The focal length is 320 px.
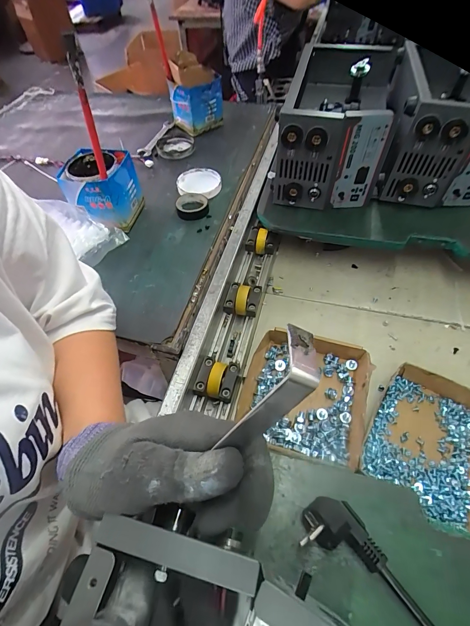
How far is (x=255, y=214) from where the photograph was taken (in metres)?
0.603

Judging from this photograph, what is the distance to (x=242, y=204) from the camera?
1.982 feet

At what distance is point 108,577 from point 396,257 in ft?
2.072

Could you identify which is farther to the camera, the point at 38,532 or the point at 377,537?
the point at 377,537

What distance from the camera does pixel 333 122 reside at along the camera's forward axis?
47.1cm

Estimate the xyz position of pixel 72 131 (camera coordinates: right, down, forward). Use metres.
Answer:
(-0.397, -0.443, 0.786)

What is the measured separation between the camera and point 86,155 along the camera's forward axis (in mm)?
538

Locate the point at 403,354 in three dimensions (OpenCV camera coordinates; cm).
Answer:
(26.2, 6.5, 50.3)

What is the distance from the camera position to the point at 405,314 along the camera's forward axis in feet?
1.782

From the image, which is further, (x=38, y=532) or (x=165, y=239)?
(x=165, y=239)

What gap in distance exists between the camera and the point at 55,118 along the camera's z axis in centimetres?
84.8

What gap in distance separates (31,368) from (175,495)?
0.138m

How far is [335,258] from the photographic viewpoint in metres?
0.623

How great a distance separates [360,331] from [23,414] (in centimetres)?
47.1

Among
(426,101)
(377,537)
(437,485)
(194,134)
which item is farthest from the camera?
(194,134)

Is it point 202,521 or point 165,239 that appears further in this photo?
point 165,239

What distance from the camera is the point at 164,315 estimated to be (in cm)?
46.5

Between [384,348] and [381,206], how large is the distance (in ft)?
0.846

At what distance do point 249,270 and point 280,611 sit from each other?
18.84 inches

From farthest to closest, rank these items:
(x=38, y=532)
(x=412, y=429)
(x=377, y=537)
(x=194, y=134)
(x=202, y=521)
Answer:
(x=194, y=134) → (x=412, y=429) → (x=377, y=537) → (x=38, y=532) → (x=202, y=521)

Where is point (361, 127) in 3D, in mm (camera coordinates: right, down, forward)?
(184, -270, 468)

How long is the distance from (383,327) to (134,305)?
1.301 ft

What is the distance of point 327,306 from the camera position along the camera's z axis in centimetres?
56.1
